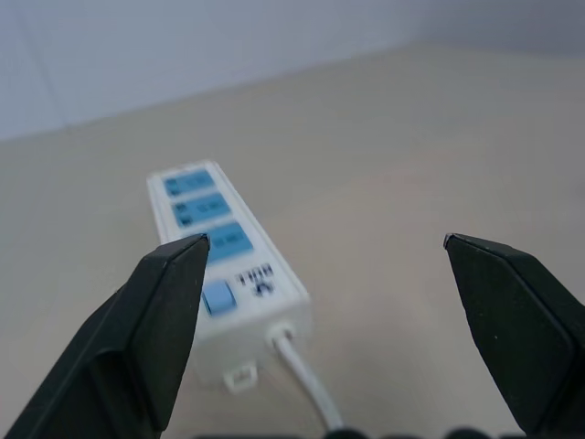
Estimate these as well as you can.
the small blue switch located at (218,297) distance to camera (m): 0.16
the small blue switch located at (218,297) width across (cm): 1
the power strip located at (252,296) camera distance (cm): 16
